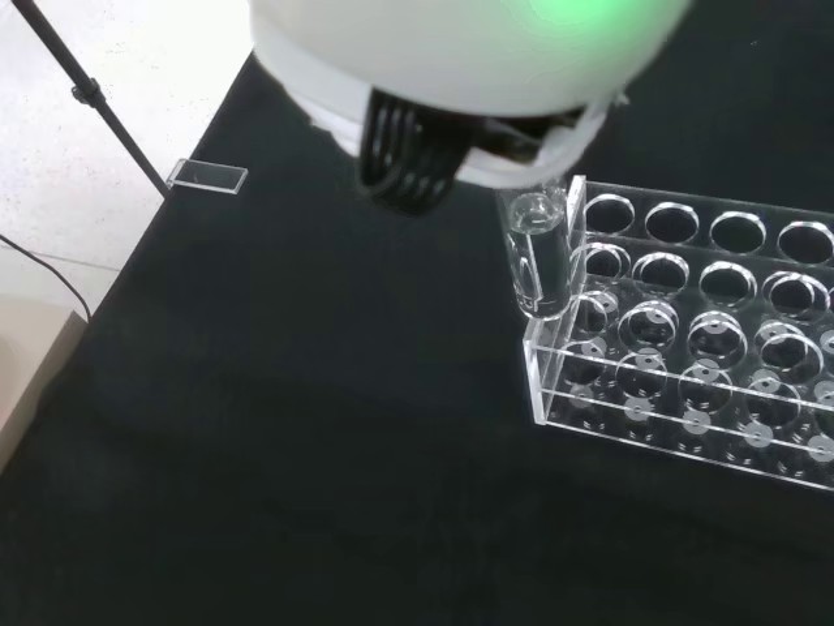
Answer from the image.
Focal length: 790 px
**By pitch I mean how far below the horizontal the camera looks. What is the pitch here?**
56 deg.

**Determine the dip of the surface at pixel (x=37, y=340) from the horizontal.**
4 deg.

